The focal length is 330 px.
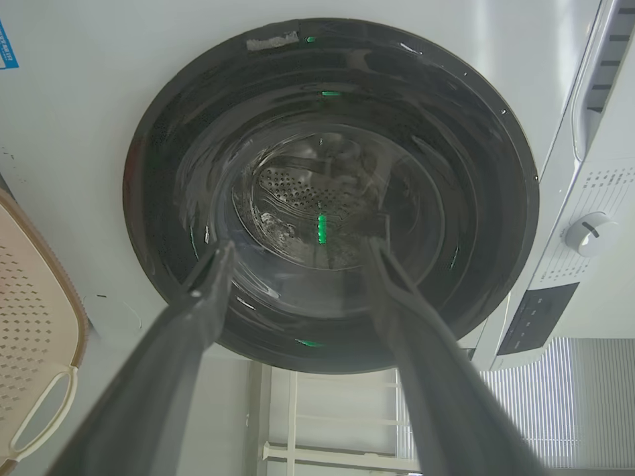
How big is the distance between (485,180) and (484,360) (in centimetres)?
42.3

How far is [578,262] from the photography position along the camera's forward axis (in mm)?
477

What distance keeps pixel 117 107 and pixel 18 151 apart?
0.597 feet

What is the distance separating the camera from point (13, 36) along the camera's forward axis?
323mm

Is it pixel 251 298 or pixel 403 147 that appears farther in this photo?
pixel 251 298

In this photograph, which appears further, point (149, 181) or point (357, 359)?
point (357, 359)

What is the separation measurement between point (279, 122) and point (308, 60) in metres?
0.075

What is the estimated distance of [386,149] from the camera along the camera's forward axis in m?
0.380

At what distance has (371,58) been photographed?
295 mm

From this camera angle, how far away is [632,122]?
0.347 m

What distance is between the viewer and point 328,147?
0.414 meters

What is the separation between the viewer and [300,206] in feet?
1.578

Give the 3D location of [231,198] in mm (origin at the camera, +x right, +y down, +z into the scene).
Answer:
(-121, -55, 451)

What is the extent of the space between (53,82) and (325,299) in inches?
18.09

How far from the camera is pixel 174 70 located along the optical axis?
0.331 metres

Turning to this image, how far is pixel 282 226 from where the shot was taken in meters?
0.507

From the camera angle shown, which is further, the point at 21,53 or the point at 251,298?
the point at 251,298

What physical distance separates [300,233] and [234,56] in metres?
0.276

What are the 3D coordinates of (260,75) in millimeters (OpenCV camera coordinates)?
(-55, -156, 306)

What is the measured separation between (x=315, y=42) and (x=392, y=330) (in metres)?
0.289

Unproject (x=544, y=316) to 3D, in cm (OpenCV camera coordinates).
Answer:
(37.7, 13.1, 55.3)
